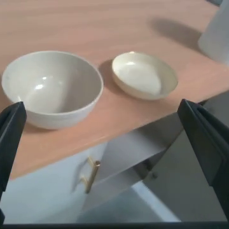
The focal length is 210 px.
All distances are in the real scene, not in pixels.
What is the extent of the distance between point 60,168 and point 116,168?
38.0 cm

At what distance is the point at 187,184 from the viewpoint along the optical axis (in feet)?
2.831

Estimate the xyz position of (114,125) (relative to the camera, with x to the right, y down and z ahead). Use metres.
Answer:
(0.000, 0.019, 0.354)

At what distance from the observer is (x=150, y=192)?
3.721ft

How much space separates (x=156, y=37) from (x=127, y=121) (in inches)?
13.34

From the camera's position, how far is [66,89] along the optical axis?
1.168 feet

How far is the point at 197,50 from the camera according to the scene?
24.17 inches

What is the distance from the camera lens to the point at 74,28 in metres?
0.521

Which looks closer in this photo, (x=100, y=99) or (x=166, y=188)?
(x=100, y=99)

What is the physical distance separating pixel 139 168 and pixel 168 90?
0.684 meters

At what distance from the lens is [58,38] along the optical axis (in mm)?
469

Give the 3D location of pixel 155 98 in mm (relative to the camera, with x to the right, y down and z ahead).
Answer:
(75, -30, 402)

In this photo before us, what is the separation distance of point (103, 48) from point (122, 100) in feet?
0.550

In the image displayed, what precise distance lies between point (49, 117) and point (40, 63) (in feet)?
0.428

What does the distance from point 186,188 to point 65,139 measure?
722mm

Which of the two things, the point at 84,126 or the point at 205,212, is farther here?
the point at 205,212

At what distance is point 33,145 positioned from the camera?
286 millimetres

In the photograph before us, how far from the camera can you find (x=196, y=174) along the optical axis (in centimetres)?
80.9

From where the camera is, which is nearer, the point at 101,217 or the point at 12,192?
the point at 12,192

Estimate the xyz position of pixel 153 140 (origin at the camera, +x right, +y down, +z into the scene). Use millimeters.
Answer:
(153, 105, 849)

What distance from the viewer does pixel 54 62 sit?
35.5cm
